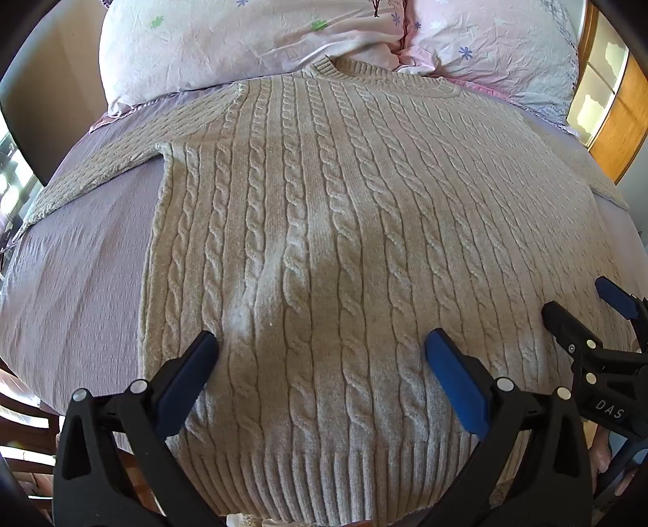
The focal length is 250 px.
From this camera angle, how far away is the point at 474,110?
0.240 m

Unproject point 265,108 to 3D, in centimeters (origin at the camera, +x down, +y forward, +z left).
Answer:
(-16.7, 21.8, 6.1)

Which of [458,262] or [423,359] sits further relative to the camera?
[458,262]

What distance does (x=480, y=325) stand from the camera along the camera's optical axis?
0.112 meters

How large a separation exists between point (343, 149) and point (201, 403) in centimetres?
19.1

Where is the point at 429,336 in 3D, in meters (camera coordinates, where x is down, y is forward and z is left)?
(0.032, 0.106, -0.050)

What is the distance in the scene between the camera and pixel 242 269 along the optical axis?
12.7 centimetres

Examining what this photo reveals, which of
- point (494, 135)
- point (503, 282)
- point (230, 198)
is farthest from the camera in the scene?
point (494, 135)

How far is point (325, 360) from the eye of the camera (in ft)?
0.353

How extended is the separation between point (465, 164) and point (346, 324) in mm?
170

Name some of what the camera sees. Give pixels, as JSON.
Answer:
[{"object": "lilac sheet", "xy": [77, 276]}, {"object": "beige cable-knit sweater", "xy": [344, 227]}]

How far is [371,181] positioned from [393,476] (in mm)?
171

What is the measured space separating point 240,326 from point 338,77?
332 millimetres

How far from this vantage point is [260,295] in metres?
0.119

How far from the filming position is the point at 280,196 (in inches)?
5.99

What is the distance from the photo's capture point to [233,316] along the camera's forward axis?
115 millimetres

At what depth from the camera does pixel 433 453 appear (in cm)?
8.3

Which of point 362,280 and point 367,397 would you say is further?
point 362,280
